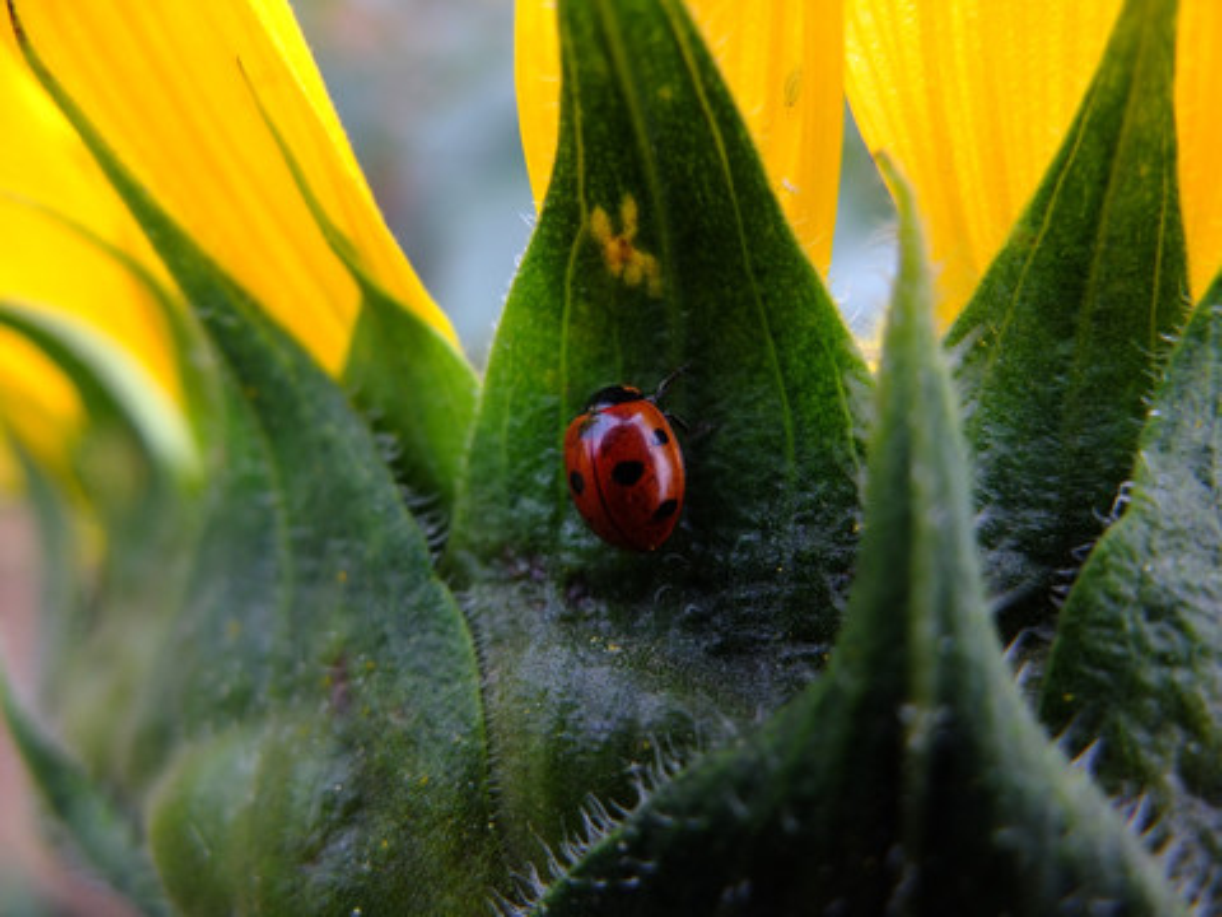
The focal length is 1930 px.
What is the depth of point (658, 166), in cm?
7.9
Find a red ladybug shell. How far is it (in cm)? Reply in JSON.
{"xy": [625, 469], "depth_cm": 8.1}
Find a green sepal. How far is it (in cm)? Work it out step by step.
Pixel: (398, 370)
Edge pixels: (250, 85), (449, 513)
Apparent size = sqrt((449 - 250)^2 + (513 - 85)^2) = 472 px
Actual size ≈ 2.2 cm
Distance from the camera = focal length * actual size / apparent size = 1930 * 2.2 / 472 = 9.0 cm
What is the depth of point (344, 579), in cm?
8.8
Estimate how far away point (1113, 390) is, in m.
0.08
